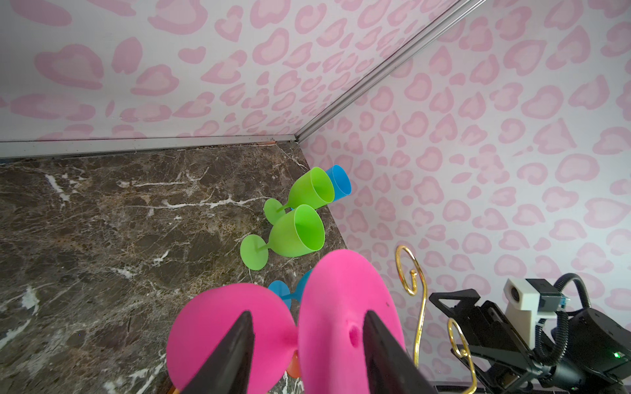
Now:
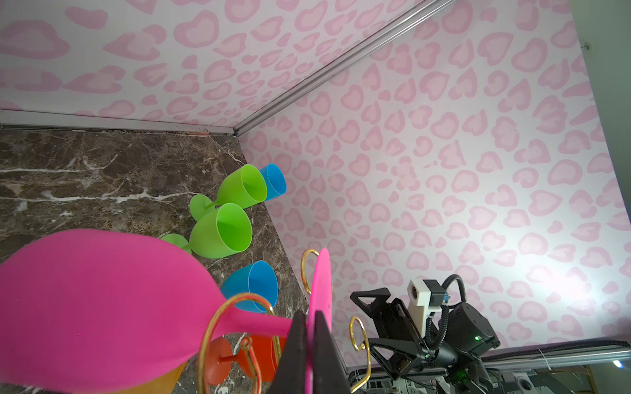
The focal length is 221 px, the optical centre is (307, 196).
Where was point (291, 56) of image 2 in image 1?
[352, 55]
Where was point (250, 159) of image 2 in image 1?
[311, 162]
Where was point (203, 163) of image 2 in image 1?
[272, 169]
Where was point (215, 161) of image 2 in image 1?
[282, 167]
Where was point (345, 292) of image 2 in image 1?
[418, 297]
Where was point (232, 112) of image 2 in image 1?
[295, 120]
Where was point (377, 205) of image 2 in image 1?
[452, 202]
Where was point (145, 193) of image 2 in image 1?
[230, 199]
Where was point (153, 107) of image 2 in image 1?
[232, 123]
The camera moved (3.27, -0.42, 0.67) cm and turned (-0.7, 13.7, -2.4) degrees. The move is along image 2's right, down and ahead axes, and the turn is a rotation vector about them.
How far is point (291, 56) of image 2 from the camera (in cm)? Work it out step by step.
In image 1: (352, 55)
Lens distortion: small, but non-square pixels can throw off triangulation
Depth by eye ~ 53.9 cm
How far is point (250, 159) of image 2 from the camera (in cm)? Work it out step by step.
In image 1: (311, 162)
Lens distortion: small
Without the rotation = (311, 162) rotated by (0.7, -13.7, 2.4) degrees = (259, 157)
Disparity in x = 259 - 250 = 9 px, too small to triangulate
Depth by eye ~ 85.9 cm
